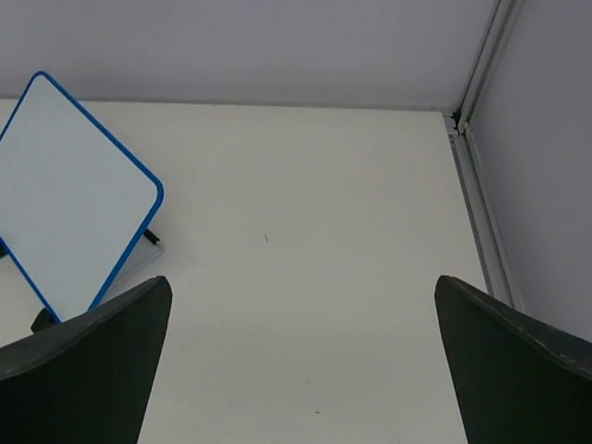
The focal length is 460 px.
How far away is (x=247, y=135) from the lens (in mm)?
770

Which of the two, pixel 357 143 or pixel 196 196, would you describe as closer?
pixel 196 196

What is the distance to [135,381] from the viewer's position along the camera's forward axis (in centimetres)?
12.1

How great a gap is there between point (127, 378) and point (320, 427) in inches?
16.34

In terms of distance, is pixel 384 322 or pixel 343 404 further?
pixel 384 322

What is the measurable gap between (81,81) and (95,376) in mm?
849

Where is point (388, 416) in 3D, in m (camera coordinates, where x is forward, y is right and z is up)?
(0.493, 0.101, -0.211)

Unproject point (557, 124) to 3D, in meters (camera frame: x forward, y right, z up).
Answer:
(0.564, 0.322, 0.121)

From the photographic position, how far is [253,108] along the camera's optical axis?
2.675 feet

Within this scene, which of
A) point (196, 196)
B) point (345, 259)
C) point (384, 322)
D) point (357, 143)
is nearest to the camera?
point (384, 322)

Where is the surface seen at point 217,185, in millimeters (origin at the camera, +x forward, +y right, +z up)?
(698, -117, 54)

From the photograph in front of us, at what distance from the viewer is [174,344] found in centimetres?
53.8

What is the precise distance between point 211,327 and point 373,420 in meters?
0.214

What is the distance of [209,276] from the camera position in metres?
0.598

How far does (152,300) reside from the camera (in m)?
0.134

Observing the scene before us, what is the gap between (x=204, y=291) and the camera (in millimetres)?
584

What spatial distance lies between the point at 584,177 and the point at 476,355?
0.485 m

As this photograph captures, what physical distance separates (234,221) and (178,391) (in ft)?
0.800

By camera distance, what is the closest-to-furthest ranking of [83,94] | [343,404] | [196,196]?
[343,404]
[196,196]
[83,94]

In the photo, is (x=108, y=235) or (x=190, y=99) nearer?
(x=108, y=235)

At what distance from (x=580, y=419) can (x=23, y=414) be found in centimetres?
8.9

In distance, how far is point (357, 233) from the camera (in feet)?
2.124

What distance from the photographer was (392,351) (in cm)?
53.9
